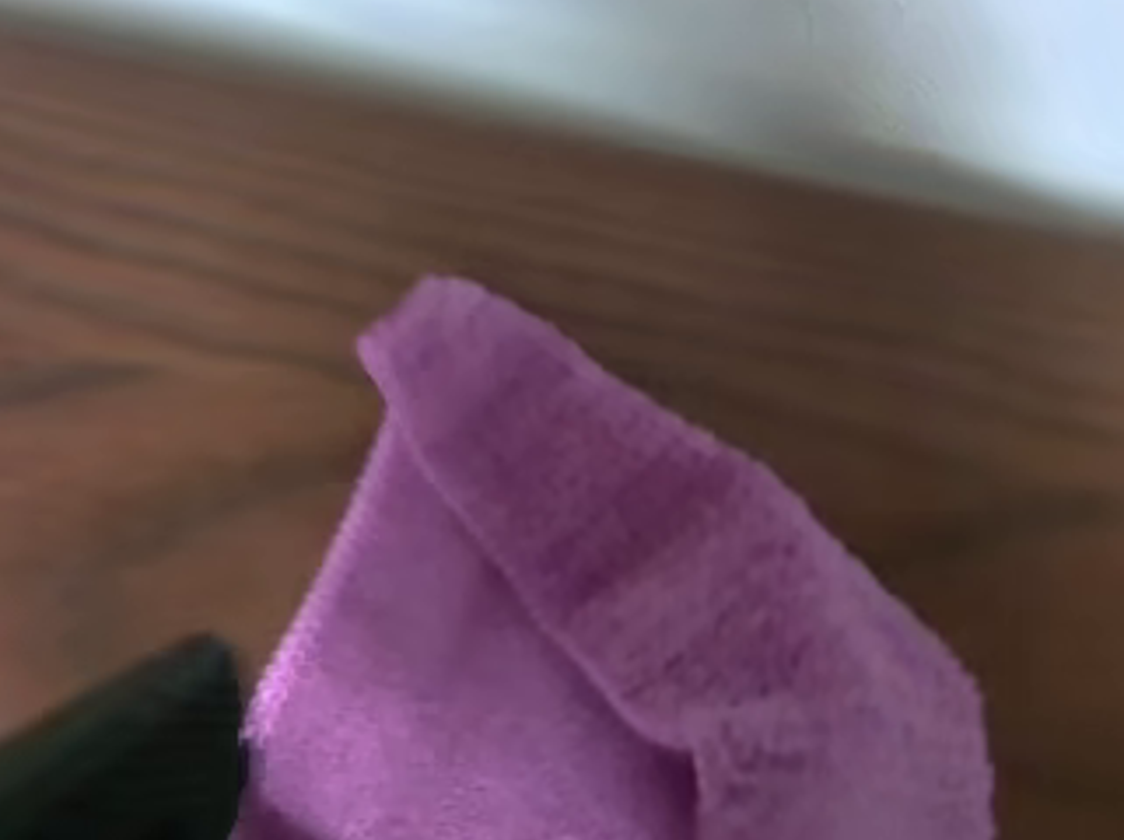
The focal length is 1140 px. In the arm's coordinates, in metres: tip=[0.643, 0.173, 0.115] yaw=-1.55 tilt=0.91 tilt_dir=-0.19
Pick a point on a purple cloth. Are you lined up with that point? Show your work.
Purple cloth: pixel (618, 743)
Going straight down, the gripper lands at: (542, 807)
Error right in the image ≈ 0.012 m
Error up in the image ≈ 0.010 m
Image right, in the arm's axes = (cos(yaw), sin(yaw)) = (cos(-1.55), sin(-1.55)) = (0.021, -1.000)
Image up, in the arm's axes = (-sin(yaw), cos(yaw)) = (1.000, 0.021)
Move = error right * image right + error up * image up = 0.012 * (0.021, -1.000) + 0.010 * (1.000, 0.021) = (0.010, -0.012) m
New position = tip + move = (0.643, 0.173) + (0.010, -0.012) = (0.653, 0.161) m
Distance to move = sqrt(0.010^2 + (-0.012)^2) = 0.016 m
Lined up (within 0.02 m)? 0.016 < 0.02, so yes
